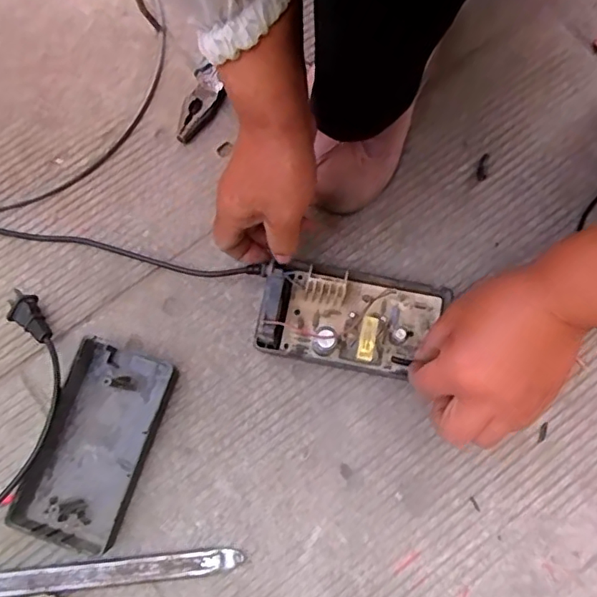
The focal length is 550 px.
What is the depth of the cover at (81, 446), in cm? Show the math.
Opposite edges: (128, 350), (55, 544)
Physical size ≈ 16.4 cm
Size in the image = √((128 - 55)² + (544 - 350)²) = 207 px
Distance = focal length × physical size / size in the image = 550 × 16.4 / 207 = 43.6 cm
